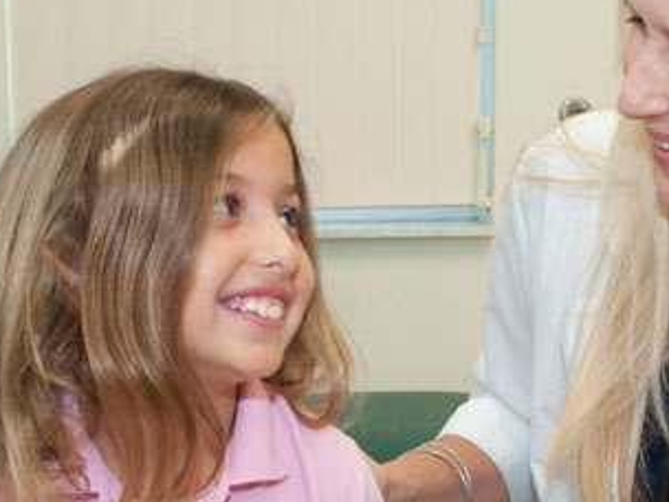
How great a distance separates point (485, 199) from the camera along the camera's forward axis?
9.68ft

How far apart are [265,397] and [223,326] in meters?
0.11

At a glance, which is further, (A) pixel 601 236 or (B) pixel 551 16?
(B) pixel 551 16

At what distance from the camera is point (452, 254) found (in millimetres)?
2983

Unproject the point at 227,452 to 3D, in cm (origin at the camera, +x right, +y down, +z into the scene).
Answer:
(-9, 17, 109)

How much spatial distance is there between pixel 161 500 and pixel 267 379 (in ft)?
0.66

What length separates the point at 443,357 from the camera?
3.02 m

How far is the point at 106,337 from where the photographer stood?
3.45 feet

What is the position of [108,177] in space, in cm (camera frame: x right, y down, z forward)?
(-18, -6, 106)

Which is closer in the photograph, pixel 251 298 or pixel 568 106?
pixel 251 298

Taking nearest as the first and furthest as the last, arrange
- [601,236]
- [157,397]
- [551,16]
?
[157,397] → [601,236] → [551,16]

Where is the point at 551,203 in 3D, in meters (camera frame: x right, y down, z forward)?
(0.23, -0.05, 1.32)

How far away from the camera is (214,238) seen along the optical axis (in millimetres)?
1058

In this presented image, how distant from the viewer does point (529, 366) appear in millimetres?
1416

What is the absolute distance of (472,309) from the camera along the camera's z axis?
302 centimetres

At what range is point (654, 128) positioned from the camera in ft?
3.50

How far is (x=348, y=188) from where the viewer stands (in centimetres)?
293

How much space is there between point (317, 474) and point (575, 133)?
518 mm

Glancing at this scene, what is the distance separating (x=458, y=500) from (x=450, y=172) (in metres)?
1.68

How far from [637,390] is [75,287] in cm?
50

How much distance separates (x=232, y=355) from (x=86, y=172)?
0.19 m

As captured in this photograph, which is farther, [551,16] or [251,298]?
[551,16]

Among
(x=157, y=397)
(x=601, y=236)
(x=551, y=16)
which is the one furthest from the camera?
(x=551, y=16)
